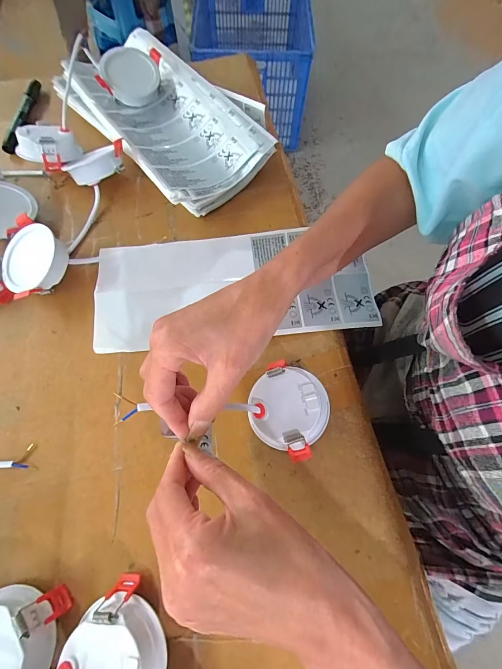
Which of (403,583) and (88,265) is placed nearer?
(403,583)

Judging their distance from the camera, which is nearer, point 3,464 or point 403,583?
point 403,583

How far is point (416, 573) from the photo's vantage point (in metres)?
0.249

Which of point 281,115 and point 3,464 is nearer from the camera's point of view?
point 3,464

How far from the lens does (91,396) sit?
0.998 ft

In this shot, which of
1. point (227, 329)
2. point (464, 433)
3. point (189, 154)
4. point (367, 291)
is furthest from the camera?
point (189, 154)

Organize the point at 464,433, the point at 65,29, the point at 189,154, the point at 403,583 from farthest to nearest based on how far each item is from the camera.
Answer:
1. the point at 65,29
2. the point at 189,154
3. the point at 403,583
4. the point at 464,433

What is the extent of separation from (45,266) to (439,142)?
37.6 centimetres

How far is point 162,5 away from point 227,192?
183.0 centimetres

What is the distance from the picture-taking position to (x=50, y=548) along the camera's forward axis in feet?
0.833

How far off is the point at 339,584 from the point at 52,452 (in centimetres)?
25.3

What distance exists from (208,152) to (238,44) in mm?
2131

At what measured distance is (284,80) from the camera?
135.8cm

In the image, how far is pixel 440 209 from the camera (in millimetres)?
262

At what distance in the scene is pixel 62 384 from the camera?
0.308 metres

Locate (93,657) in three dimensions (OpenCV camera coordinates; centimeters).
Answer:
(-10.2, 21.0, 20.9)

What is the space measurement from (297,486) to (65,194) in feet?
1.409

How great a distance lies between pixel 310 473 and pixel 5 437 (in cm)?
27.3

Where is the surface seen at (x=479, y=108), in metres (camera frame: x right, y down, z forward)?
(0.157, -0.156, 0.220)

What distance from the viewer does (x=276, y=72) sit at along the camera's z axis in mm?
1319

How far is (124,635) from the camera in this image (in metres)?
0.209

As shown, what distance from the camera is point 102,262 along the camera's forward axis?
0.353 meters

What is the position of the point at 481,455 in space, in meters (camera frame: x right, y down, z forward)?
(0.149, 0.078, 0.207)
